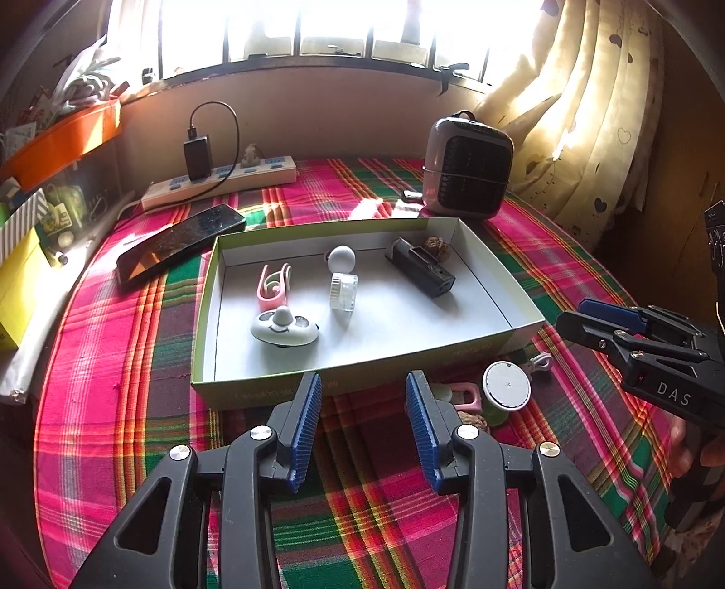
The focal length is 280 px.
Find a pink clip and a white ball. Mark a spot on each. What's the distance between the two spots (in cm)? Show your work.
Pink clip: pixel (273, 287), depth ≈ 20.9 cm
White ball: pixel (340, 260), depth ≈ 22.8 cm
Gap in the image plane ≈ 5.7 cm
Depth gap = 22.8 − 20.9 = 1.9 cm
Straight-line distance = √(gap in the image plane² + depth gap²) = √(5.7² + 1.9²) = 6.0 cm
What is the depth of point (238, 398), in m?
0.140
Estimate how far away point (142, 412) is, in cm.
13.7
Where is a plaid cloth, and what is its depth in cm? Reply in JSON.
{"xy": [366, 520], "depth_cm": 11.7}
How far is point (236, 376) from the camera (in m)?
0.166
